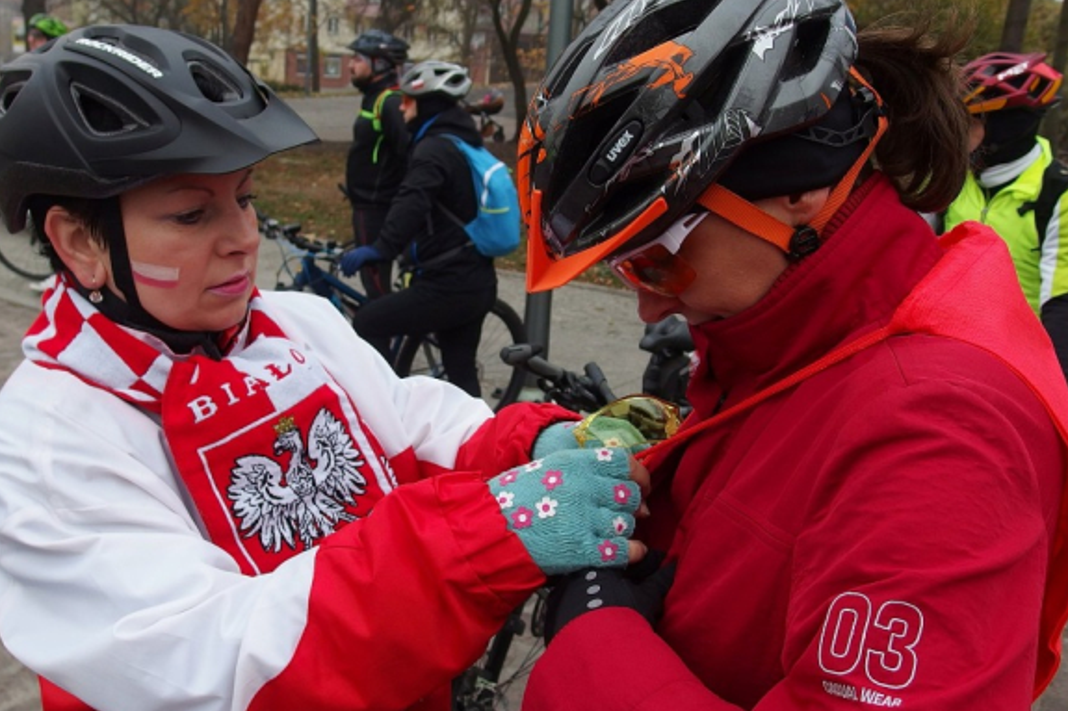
### What is the distance between the camera and the red helmet at pixel [1011, 82] in m?
3.98 m

